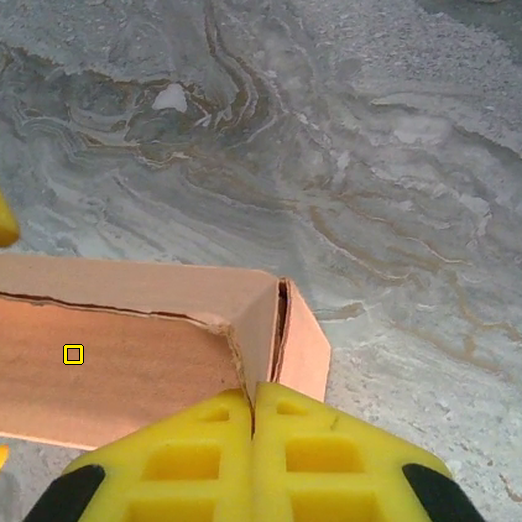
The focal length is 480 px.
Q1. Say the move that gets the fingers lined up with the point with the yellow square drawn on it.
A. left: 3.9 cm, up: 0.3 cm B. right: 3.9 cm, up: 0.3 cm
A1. A

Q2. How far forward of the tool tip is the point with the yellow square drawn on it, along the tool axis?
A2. 1.4 cm

